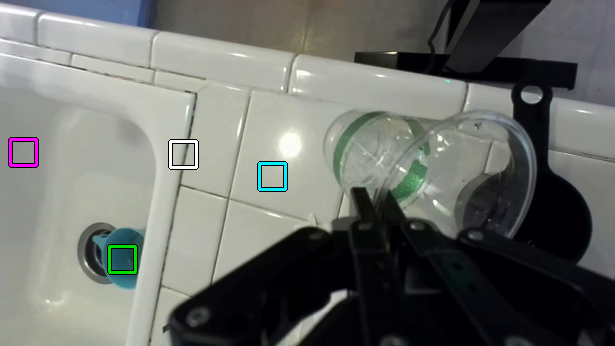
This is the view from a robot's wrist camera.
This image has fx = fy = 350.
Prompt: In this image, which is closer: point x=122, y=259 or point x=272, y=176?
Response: point x=272, y=176

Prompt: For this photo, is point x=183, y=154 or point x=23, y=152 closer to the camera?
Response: point x=183, y=154

